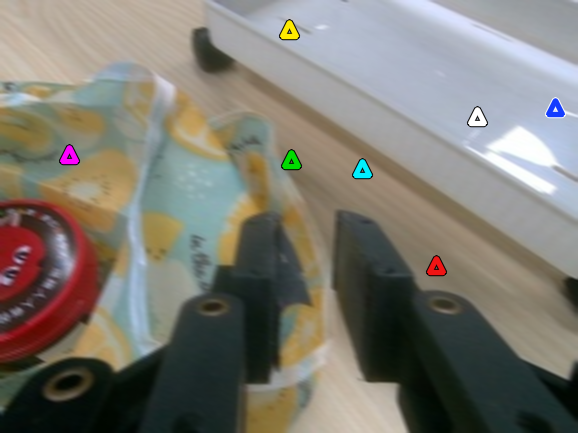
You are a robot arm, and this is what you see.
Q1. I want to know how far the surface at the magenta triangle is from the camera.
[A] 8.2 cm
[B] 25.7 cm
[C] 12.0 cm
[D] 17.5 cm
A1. D

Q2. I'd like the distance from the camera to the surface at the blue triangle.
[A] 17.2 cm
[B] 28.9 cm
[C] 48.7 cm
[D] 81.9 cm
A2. B

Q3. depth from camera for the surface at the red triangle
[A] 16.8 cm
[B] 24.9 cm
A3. B

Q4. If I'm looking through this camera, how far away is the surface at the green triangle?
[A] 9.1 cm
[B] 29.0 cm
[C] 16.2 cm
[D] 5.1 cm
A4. B

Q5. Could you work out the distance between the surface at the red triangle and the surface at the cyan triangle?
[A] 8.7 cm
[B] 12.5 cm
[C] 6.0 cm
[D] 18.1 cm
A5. A

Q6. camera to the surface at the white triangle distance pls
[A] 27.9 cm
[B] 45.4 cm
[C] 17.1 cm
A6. A

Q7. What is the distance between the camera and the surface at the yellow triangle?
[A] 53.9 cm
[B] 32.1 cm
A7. B

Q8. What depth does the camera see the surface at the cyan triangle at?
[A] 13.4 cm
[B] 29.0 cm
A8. B

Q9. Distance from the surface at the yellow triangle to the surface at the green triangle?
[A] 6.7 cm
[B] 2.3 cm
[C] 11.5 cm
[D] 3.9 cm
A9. C

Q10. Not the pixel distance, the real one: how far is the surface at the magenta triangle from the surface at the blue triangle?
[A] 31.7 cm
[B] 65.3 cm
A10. A

